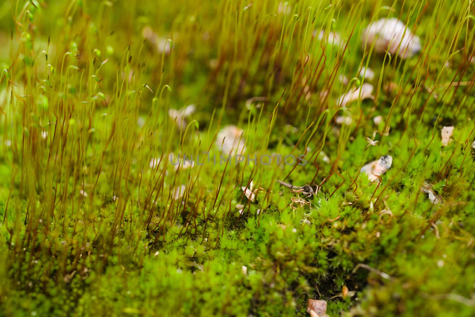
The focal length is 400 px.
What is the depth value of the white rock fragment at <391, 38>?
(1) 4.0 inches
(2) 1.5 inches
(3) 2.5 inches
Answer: 1
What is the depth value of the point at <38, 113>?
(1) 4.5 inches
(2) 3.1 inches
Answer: 2
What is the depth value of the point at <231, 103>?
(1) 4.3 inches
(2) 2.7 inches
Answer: 1
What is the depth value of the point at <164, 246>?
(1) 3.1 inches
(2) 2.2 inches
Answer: 1
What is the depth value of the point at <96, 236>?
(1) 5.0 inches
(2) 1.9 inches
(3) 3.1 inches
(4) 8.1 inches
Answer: 3
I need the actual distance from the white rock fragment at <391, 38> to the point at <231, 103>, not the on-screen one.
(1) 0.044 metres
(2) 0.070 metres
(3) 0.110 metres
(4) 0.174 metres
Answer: 1
